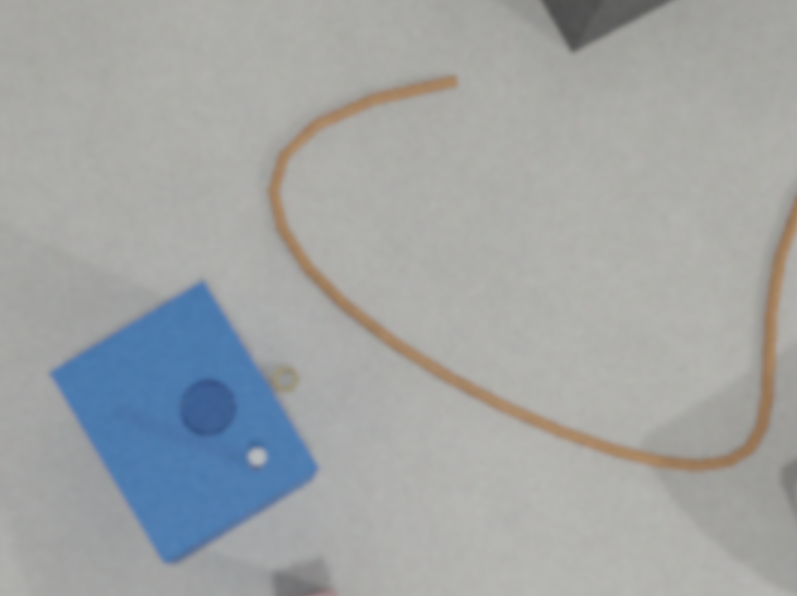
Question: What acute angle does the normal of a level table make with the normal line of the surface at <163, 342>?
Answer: Approximately 0 degrees.

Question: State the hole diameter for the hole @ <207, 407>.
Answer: Approximately 2.0 centimetres.

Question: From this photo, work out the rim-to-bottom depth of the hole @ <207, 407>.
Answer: Approximately 1.3 centimetres.

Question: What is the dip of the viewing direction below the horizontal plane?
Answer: Approximately 77 degrees.

